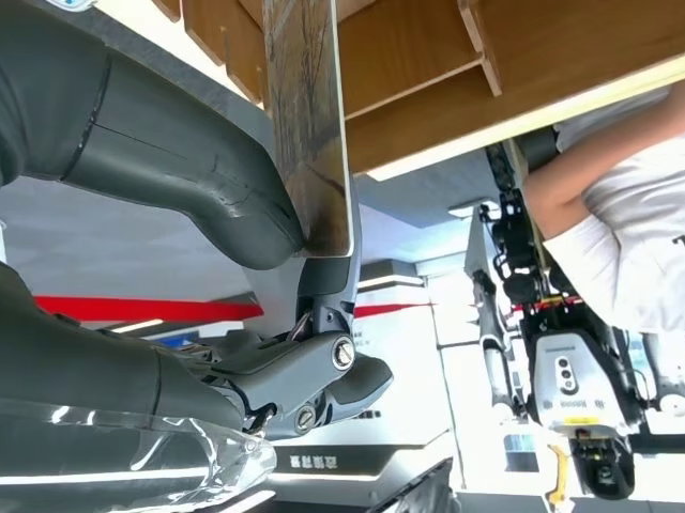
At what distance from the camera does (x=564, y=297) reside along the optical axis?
1903 millimetres

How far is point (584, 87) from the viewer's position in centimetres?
19.7

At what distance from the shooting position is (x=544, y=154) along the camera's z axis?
96.7 centimetres

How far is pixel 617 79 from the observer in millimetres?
192

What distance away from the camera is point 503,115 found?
0.695ft
